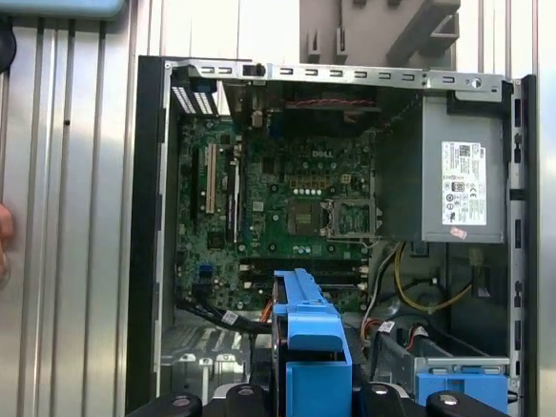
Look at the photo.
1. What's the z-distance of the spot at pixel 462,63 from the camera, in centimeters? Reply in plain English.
The distance between the lens and the spot at pixel 462,63 is 52.7cm.
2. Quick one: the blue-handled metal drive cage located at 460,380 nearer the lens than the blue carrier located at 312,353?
nope
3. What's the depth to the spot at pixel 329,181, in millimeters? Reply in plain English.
The distance between the lens and the spot at pixel 329,181 is 487mm.
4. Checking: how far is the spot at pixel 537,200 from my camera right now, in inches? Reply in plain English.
Seen from the camera, the spot at pixel 537,200 lies at a depth of 13.3in.
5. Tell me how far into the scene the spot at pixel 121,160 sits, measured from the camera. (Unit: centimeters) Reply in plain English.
The camera is separated from the spot at pixel 121,160 by 49.7cm.
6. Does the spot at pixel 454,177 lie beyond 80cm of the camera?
nope
